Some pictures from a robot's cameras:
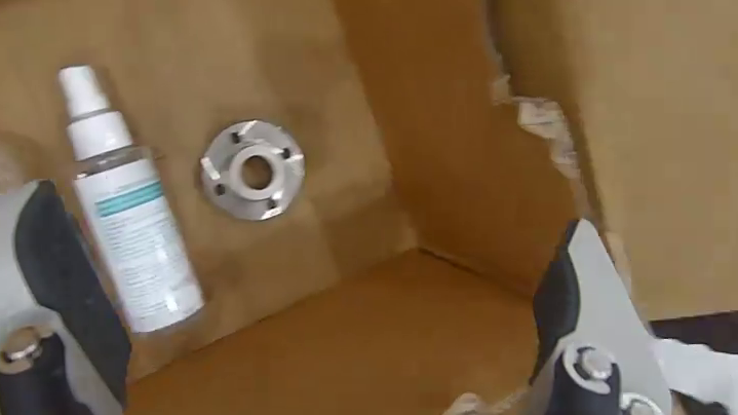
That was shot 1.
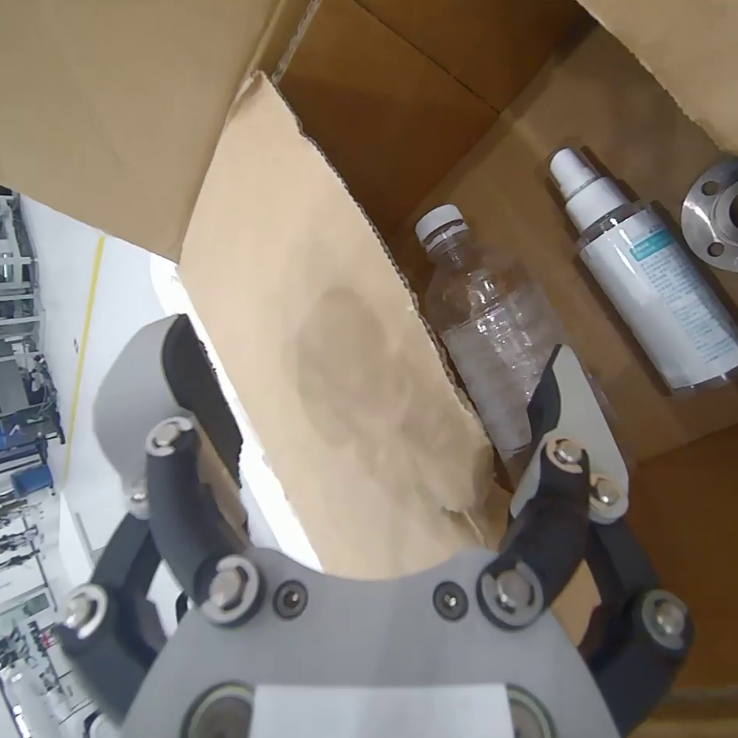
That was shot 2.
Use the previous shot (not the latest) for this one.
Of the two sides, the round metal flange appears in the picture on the left.
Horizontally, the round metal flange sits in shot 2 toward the right.
